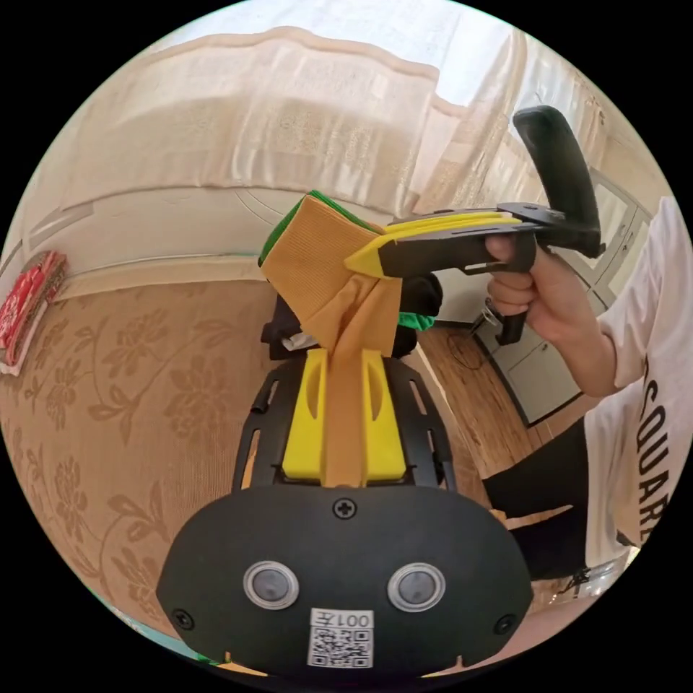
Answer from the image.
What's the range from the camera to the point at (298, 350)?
0.288 metres

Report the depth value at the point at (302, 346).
0.277 metres

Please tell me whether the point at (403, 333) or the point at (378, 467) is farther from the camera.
the point at (403, 333)

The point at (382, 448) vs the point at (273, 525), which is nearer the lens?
the point at (273, 525)

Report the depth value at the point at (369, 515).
0.044 metres

